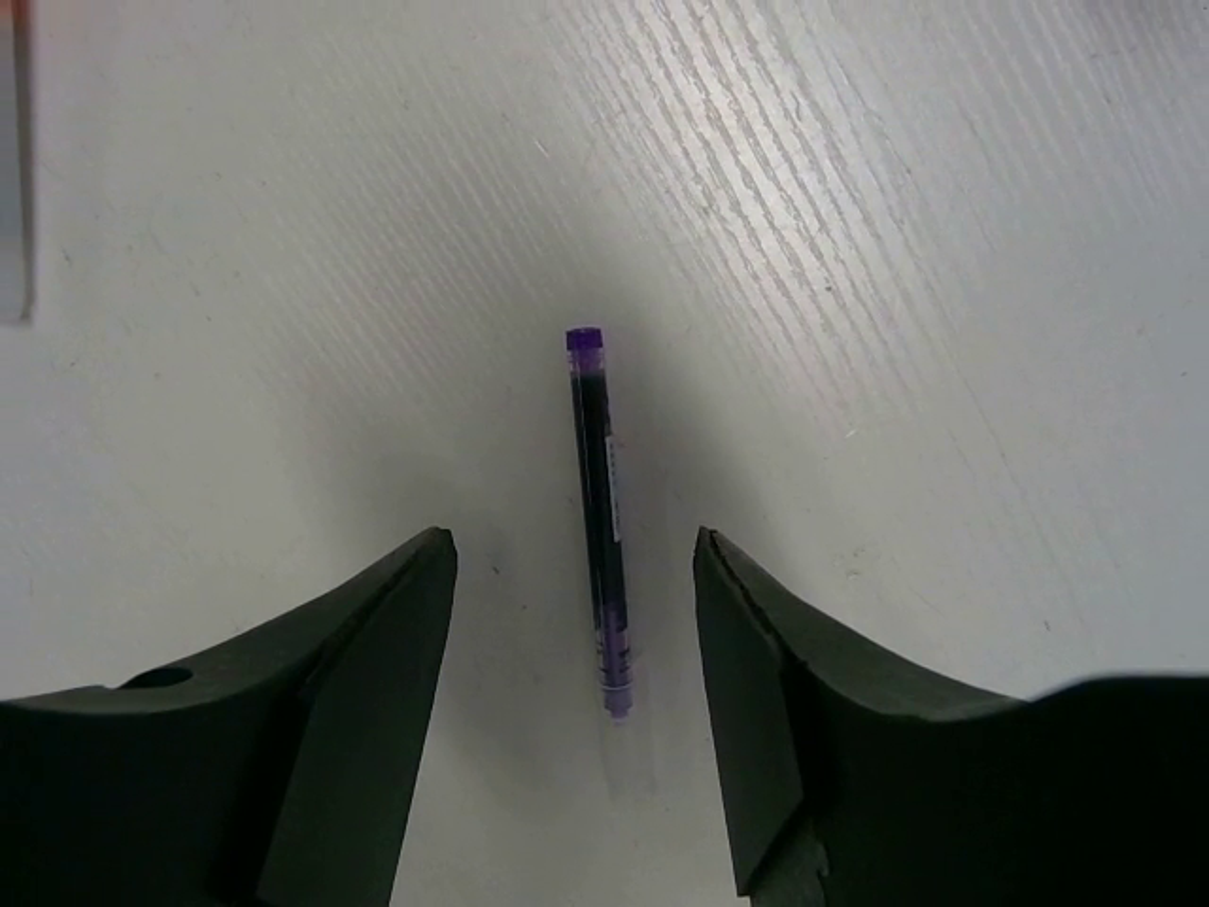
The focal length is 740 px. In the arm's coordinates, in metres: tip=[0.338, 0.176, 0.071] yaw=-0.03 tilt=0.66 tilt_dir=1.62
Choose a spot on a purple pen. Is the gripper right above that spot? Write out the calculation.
Purple pen: at (586, 341)
Where the gripper would land: (594, 481)
Offset right in the picture ≈ -0.002 m
Offset up in the picture ≈ 0.037 m
Picture right, in the arm's axes = (cos(yaw), sin(yaw)) = (cos(-0.03), sin(-0.03)) = (1.000, -0.030)
Picture up, in the arm's axes = (-sin(yaw), cos(yaw)) = (0.030, 1.000)
Move = offset right × picture right + offset up × picture up = -0.002 × (1.000, -0.030) + 0.037 × (0.030, 1.000) = (-0.001, 0.037) m
New position = tip + move = (0.338, 0.176) + (-0.001, 0.037) = (0.337, 0.213) m
Distance to move = √((-0.001)² + 0.037²) = 0.037 m
Lined up (within 0.02 m)? 0.037 ≥ 0.02, so no
